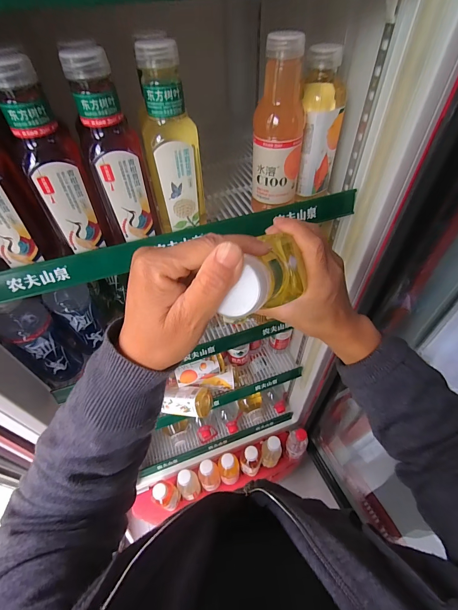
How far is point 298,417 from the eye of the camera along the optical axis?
107.3 cm

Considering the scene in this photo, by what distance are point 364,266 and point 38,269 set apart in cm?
47.9

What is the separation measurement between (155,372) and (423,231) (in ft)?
1.239

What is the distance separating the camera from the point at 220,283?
16.6 cm

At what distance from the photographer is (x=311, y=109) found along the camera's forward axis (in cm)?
36.5

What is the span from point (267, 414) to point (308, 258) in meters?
0.942

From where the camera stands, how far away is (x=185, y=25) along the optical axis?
59.8cm

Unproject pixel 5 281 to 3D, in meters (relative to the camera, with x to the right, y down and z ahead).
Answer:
(-0.261, -0.027, 0.345)

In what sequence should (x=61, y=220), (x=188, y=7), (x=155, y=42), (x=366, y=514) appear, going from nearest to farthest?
(x=155, y=42)
(x=61, y=220)
(x=188, y=7)
(x=366, y=514)

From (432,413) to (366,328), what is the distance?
100mm

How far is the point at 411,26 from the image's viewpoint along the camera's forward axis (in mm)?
305

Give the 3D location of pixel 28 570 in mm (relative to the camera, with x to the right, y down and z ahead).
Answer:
(-141, 188, 208)

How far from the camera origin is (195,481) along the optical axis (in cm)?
92.8

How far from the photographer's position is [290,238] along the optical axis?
0.248 meters

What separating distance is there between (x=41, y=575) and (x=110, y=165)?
1.144 ft

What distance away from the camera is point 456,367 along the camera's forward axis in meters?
1.231

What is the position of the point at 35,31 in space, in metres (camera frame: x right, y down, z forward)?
(-0.191, -0.270, 0.290)

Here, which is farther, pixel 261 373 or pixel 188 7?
pixel 261 373

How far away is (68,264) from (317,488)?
4.564 ft

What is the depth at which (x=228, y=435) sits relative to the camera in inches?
40.21

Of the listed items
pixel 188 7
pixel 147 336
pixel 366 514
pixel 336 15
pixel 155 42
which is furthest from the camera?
pixel 366 514

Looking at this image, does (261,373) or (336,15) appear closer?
(336,15)

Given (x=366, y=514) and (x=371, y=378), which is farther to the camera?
(x=366, y=514)
